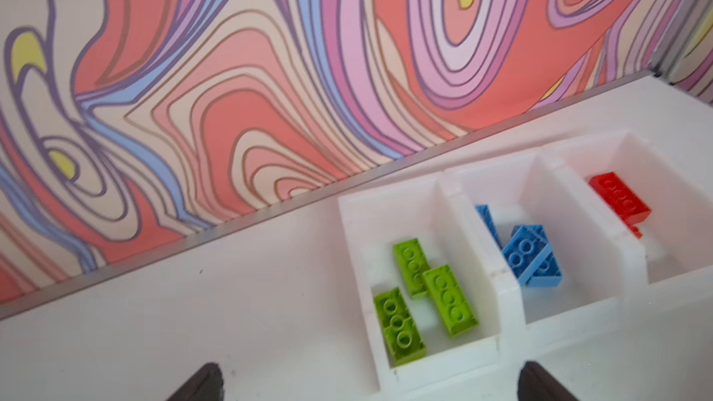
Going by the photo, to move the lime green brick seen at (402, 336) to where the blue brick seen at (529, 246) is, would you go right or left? Right.
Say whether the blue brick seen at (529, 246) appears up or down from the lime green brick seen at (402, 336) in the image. Up.
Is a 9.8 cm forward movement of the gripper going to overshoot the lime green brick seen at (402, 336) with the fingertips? No.
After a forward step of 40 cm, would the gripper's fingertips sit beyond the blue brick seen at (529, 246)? Yes.
